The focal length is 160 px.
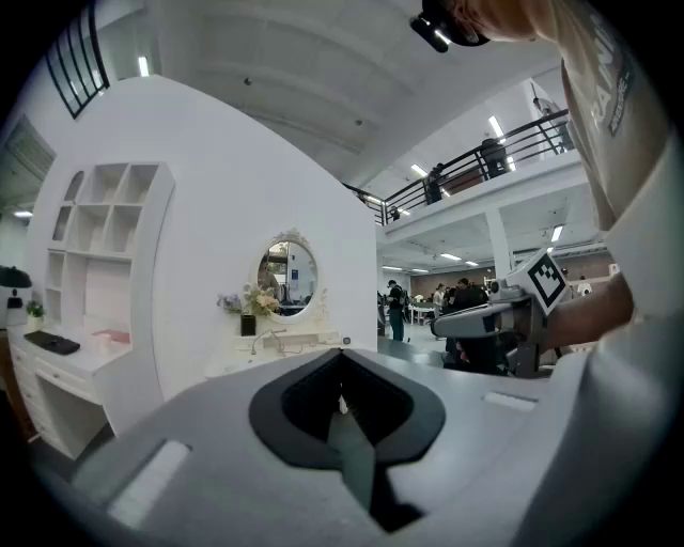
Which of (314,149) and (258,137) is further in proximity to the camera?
(314,149)

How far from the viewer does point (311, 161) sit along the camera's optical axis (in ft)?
5.197

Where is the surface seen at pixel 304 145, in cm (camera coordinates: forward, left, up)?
(405.0, 119.9, 380.5)

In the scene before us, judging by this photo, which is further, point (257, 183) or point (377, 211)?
point (377, 211)

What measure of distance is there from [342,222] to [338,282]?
2.113 feet

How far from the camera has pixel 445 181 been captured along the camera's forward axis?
3.441m

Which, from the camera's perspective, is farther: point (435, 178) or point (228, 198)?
point (435, 178)

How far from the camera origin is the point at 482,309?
0.148 metres

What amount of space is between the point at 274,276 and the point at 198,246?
64.6cm

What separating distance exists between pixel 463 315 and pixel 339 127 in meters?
5.342

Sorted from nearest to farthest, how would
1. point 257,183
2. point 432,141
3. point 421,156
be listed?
point 257,183 < point 432,141 < point 421,156

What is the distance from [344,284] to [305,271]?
1.363 feet

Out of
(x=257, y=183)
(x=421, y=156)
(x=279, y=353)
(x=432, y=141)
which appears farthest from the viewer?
(x=421, y=156)

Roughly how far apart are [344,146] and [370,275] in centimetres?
439.9

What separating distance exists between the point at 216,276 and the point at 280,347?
71.3cm

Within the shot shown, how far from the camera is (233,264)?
109.1cm

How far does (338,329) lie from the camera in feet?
4.894

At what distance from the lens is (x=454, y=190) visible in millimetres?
3336

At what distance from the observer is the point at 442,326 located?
170 mm

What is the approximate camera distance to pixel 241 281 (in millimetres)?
1106

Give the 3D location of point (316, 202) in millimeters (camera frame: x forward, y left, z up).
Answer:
(1539, 273, 704)

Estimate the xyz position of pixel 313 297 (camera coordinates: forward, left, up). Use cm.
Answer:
(139.6, 26.7, -22.5)

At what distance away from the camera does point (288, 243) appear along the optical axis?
1.340m
